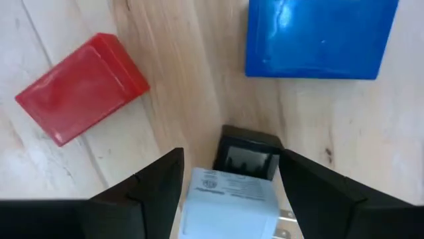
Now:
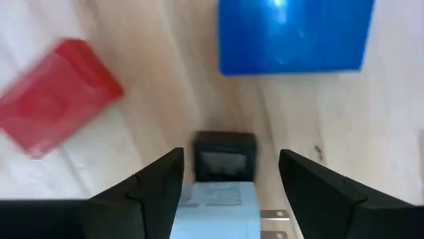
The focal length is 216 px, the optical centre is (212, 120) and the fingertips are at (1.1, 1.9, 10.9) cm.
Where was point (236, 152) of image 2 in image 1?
[255, 149]
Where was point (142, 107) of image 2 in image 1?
[166, 102]
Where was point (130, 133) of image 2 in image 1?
[150, 127]
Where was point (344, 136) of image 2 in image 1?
[353, 140]
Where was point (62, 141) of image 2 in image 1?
[84, 131]
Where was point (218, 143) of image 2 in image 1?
[240, 139]
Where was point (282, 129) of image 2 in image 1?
[296, 130]
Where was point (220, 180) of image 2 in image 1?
[241, 174]
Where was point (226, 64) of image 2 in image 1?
[251, 66]
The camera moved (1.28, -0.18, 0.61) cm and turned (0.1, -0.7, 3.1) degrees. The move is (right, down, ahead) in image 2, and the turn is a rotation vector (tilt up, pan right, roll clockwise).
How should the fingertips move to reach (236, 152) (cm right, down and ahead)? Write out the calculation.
Match in image 1: (255, 149)
Lens distortion: small
Corrected for the turn = (255, 149) rotated by (-0.1, 0.7, -3.1) degrees = (259, 147)
Parallax in x = 259 - 236 = 23 px
Pixels from centre = 259 - 212 = 47 px
Depth = (focal length · move right - pixels from centre · move ahead) / parallax = (216 · 1.28 - 47 · 0.61) / 23 = (276.48 - 28.67) / 23 = 247.81 / 23 = 10.8 cm
Right of the camera = (x - centre x) · depth / focal length = (236 - 212) · 10.8 / 216 = 1.2 cm
Down from the camera = (y - centre y) · depth / focal length = (152 - 120) · 10.8 / 216 = 1.6 cm
From the fingertips = (right, down, depth) - fingertips = (1.2, 1.6, 10.8) - (1.1, 1.9, 10.9) = (0.1, -0.3, -0.1) cm
Between the fingers? yes
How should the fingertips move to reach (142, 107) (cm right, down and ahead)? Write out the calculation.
Match in image 1: (166, 102)
Lens distortion: small
Corrected for the turn = (166, 102) rotated by (-0.1, 0.7, -3.1) degrees = (168, 105)
Parallax in x = 168 - 142 = 26 px
Pixels from centre = 168 - 212 = -44 px
Depth = (focal length · move right - pixels from centre · move ahead) / parallax = (216 · 1.28 - (-44) · 0.61) / 26 = (276.48 - (-26.84)) / 26 = 303.32 / 26 = 11.7 cm
Right of the camera = (x - centre x) · depth / focal length = (142 - 212) · 11.7 / 216 = -3.8 cm
Down from the camera = (y - centre y) · depth / focal length = (107 - 120) · 11.7 / 216 = -0.7 cm
From the fingertips = (right, down, depth) - fingertips = (-3.8, -0.7, 11.7) - (1.1, 1.9, 10.9) = (-4.9, -2.6, 0.8) cm
Between the fingers? no
